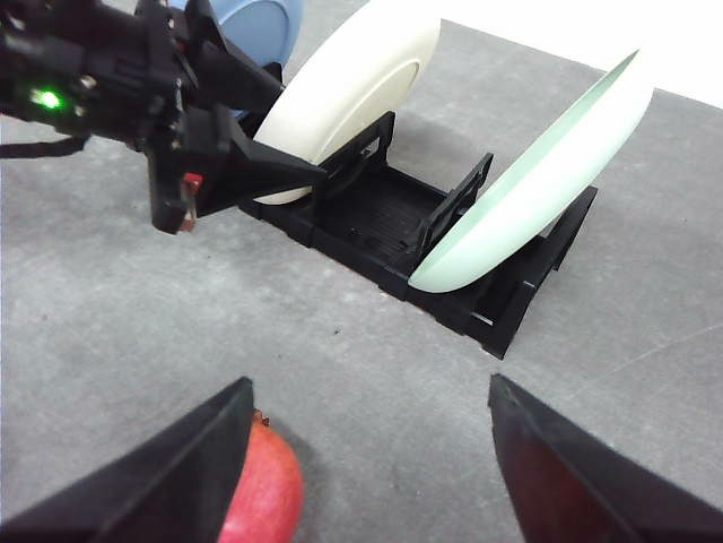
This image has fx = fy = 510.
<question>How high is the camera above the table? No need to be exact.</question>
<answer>about 12 in</answer>
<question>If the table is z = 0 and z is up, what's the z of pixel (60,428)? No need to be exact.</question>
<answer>about 0 in</answer>
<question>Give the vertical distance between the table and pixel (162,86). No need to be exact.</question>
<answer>about 7 in</answer>
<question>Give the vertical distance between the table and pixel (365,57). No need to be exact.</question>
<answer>about 6 in</answer>
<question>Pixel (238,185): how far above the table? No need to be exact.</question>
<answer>about 5 in</answer>
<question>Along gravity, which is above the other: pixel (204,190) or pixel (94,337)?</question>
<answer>pixel (204,190)</answer>
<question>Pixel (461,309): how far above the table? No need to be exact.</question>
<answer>about 1 in</answer>
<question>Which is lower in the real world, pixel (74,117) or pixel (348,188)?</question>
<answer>pixel (348,188)</answer>
